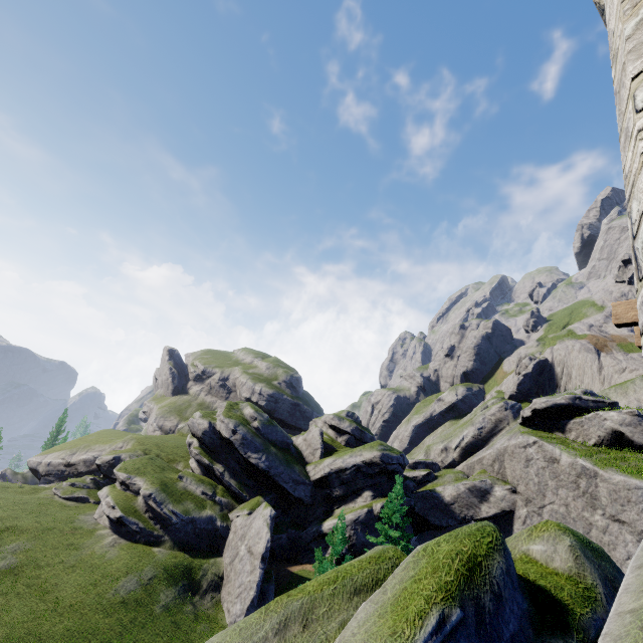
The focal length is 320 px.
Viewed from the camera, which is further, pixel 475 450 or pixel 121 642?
pixel 475 450

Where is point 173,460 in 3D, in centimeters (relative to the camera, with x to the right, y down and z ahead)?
(-2035, 1911, 4416)

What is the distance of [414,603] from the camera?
3.35 meters

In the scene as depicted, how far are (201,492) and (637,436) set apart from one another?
46845 mm

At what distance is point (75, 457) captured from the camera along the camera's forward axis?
46438 mm

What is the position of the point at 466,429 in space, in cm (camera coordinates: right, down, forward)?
(2351, 1749, 5206)

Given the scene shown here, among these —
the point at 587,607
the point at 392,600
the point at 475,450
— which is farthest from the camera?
the point at 475,450

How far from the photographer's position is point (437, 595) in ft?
11.0

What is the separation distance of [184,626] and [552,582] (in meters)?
32.6

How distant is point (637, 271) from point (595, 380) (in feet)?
229

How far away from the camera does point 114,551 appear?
96.7ft

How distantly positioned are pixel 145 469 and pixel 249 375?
33464 millimetres

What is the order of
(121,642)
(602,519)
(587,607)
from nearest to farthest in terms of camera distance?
1. (587,607)
2. (121,642)
3. (602,519)

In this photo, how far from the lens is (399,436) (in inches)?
2810

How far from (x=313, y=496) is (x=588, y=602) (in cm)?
3927

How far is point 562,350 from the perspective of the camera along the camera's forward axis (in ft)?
203

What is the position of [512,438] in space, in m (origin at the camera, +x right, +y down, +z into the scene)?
(24.02, 14.69, 40.34)

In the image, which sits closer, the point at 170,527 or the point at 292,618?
the point at 292,618

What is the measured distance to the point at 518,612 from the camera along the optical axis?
3594 millimetres

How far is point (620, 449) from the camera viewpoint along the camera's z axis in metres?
33.7

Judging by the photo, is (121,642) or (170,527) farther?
(170,527)

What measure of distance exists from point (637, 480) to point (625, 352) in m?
40.2

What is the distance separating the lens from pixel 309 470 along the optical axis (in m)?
40.4
